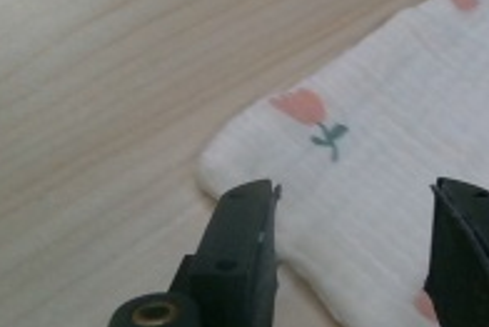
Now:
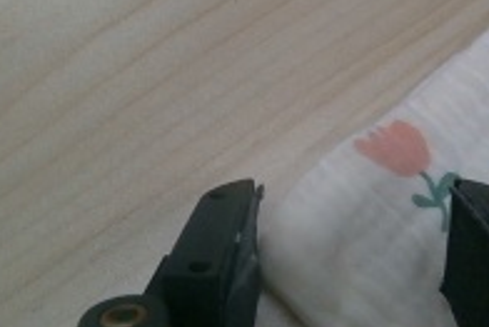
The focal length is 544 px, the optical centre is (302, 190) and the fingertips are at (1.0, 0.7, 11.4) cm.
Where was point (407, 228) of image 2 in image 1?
[307, 157]
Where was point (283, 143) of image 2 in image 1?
[219, 102]
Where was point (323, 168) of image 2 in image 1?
[247, 115]
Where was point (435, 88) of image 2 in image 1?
[331, 69]
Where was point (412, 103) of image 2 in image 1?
[314, 78]
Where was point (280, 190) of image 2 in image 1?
[215, 128]
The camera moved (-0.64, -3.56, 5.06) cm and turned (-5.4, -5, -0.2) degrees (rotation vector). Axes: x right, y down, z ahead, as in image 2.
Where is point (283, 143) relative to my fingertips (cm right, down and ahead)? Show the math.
In image 1: (219, 102)
Lens distortion: small
Without the rotation = (219, 102) rotated by (5.4, 5, 0.2) degrees = (266, 49)
Disparity in y = 49 - 143 = -94 px
Pixels from centre = 49 - 190 = -141 px
Depth = (focal length · move down - pixels from centre · move ahead) / disparity = (544 · (-3.56) - (-141) · 5.06) / (-94) = (-1936.64 - (-713.46)) / (-94) = -1223.18 / (-94) = 13.0 cm
Right of the camera = (x - centre x) · depth / focal length = (283 - 302) · 13.0 / 544 = -0.5 cm
Down from the camera = (y - centre y) · depth / focal length = (143 - 190) · 13.0 / 544 = -1.1 cm
Offset = (right, down, depth) - fingertips = (-0.5, -1.1, 13.0) - (1.0, 0.7, 11.4) = (-1.5, -1.8, 1.6) cm
If I closed now, would that point be between the fingertips? no
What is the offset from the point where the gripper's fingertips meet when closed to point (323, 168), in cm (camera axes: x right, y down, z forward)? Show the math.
In image 1: (247, 115)
Lens distortion: small
Without the rotation = (247, 115) rotated by (5.4, 5, 0.2) degrees = (295, 62)
Disparity in y = 62 - 168 = -106 px
Pixels from centre = 62 - 190 = -128 px
Depth = (focal length · move down - pixels from centre · move ahead) / disparity = (544 · (-3.56) - (-128) · 5.06) / (-106) = (-1936.64 - (-647.68)) / (-106) = -1288.96 / (-106) = 12.2 cm
Right of the camera = (x - centre x) · depth / focal length = (323 - 302) · 12.2 / 544 = 0.5 cm
Down from the camera = (y - centre y) · depth / focal length = (168 - 190) · 12.2 / 544 = -0.5 cm
Offset = (right, down, depth) - fingertips = (0.5, -0.5, 12.2) - (1.0, 0.7, 11.4) = (-0.5, -1.2, 0.8) cm
If I closed now, would that point be between the fingertips? maybe
